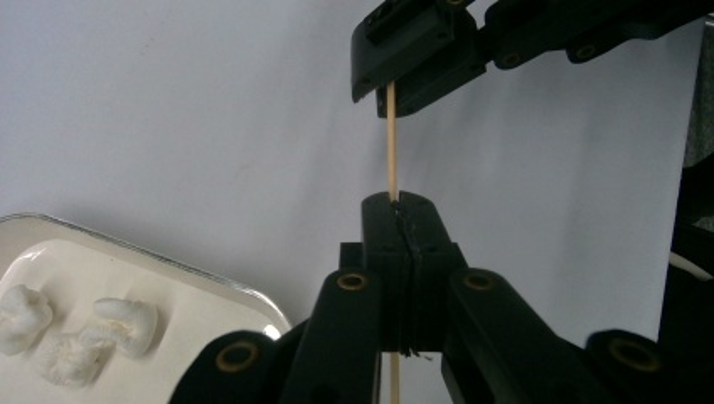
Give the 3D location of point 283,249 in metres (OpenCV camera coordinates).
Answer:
(-0.033, 0.021, 0.162)

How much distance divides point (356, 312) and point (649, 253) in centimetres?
15.5

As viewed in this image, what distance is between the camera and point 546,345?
0.176 feet

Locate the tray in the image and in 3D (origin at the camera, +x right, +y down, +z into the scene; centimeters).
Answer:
[209, 281], at (-5.8, 3.1, 14.4)

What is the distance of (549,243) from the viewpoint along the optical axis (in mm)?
157

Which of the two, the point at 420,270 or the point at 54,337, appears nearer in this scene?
the point at 420,270

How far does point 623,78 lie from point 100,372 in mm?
269

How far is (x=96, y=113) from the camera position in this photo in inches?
7.17

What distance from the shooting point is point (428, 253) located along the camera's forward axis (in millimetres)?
77

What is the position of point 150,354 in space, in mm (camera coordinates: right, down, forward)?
(-86, 63, 151)

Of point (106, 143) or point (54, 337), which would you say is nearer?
point (54, 337)

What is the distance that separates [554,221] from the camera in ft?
0.524

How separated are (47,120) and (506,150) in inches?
8.86

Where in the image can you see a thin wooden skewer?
(391,140)

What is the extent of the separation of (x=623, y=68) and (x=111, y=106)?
25.3cm

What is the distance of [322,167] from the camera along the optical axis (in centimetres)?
17.0

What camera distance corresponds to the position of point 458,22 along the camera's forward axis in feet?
0.381

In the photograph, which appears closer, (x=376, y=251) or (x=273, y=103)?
(x=376, y=251)

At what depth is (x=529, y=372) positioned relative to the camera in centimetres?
4.9
